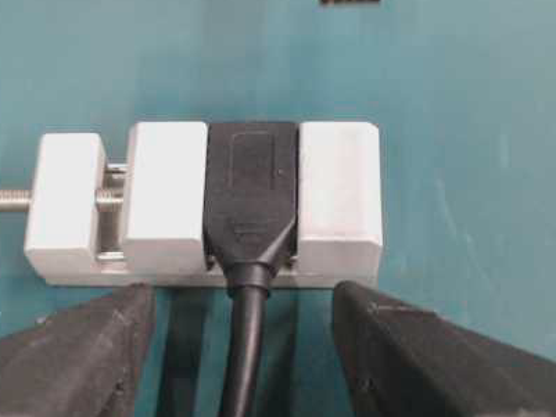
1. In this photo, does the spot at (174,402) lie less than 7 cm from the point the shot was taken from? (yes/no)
No
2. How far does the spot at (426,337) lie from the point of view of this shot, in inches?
~5.0 in
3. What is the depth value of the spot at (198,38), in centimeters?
~19.6 cm
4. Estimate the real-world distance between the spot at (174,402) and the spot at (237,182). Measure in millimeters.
~41 mm
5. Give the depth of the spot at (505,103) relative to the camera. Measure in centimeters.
~18.7 cm
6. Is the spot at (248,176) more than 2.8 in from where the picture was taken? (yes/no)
Yes
